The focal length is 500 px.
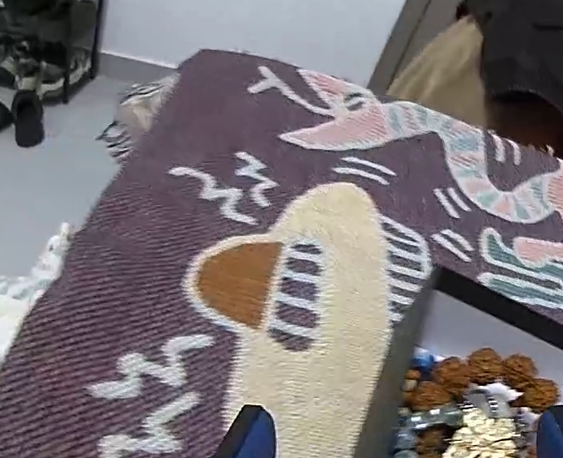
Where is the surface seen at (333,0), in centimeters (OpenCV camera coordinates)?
(13.6, -76.4, 154.3)

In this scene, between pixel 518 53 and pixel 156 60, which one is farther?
pixel 156 60

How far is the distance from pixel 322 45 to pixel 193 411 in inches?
64.03

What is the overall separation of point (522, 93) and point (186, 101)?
419mm

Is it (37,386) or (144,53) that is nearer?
(37,386)

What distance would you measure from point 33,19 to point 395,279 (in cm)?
167.4

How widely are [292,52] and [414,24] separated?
42.7cm

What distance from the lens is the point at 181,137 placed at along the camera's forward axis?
0.347 meters

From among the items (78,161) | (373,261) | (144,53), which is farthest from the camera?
(144,53)

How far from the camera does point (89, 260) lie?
0.242 m

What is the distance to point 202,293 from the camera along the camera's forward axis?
0.258m

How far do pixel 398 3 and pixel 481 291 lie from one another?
1.526 m

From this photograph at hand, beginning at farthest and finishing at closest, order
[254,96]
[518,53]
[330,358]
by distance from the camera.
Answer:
[518,53], [254,96], [330,358]

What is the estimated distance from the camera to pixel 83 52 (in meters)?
1.653

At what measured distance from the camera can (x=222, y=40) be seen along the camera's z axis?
169.1 centimetres

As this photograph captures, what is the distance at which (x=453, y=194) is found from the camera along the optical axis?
0.396 meters

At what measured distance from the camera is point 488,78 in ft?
1.872

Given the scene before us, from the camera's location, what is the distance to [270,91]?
16.45 inches

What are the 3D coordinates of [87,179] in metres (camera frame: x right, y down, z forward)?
(-0.582, -0.153, 1.399)

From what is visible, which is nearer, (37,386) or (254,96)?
(37,386)

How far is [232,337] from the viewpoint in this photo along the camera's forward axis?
243 mm

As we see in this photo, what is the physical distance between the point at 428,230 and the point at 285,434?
0.640ft

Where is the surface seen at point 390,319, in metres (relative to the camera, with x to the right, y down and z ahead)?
(0.062, 0.052, 0.277)
